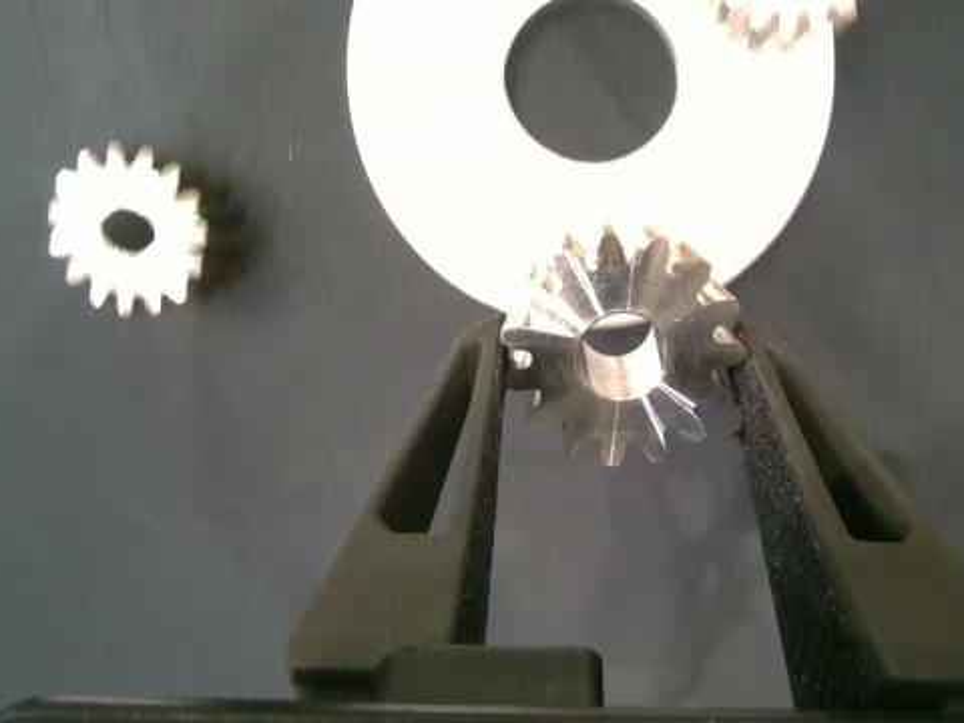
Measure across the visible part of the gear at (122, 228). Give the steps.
Real size ≈ 4.0 cm
Endpoints: (50, 215), (204, 244)
Size in the image = √((204 - 50)² + (244 - 215)²) = 157 px
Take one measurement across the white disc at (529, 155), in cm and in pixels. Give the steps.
Real size ≈ 13.4 cm
Endpoints: (362, 155), (818, 155)
Size in the image = 818 - 362 = 456 px
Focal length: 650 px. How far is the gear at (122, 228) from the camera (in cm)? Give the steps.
Distance from the camera = focal length × real size / size in the image = 650 × 4.0 / 157 = 16.6 cm
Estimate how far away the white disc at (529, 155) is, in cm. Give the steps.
Distance from the camera = focal length × real size / size in the image = 650 × 13.4 / 456 = 19.1 cm
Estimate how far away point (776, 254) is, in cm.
20.2
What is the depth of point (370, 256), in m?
0.199
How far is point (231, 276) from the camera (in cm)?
19.9
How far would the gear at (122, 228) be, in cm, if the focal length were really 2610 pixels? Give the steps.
Distance from the camera = focal length × real size / size in the image = 2610 × 4.0 / 157 = 66.5 cm
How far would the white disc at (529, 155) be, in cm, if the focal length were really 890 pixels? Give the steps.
Distance from the camera = focal length × real size / size in the image = 890 × 13.4 / 456 = 26.2 cm
